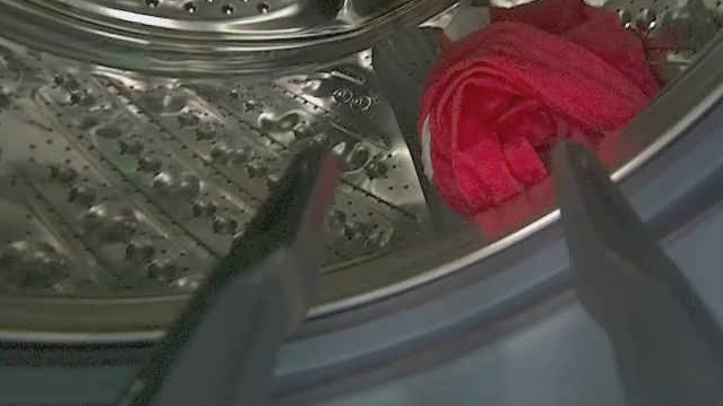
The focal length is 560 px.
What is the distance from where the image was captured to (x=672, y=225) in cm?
18.4

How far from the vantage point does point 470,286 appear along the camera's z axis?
0.723 feet

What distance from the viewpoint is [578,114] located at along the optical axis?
231 mm

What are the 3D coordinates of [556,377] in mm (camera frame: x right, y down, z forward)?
(64, 58, 186)

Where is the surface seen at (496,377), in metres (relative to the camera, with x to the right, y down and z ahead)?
(0.046, 0.059, 0.193)

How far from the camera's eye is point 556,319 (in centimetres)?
20.0

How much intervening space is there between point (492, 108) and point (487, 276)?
0.08 metres

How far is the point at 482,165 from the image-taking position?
0.812 feet

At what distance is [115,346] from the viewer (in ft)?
0.62

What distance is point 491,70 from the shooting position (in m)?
0.24

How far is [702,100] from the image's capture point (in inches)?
7.38

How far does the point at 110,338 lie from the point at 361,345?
8.0cm

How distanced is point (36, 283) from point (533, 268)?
175 mm

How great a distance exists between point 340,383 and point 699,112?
16.1 cm

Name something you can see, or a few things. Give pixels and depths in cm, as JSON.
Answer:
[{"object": "red garment", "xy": [534, 95], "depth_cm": 24.0}]
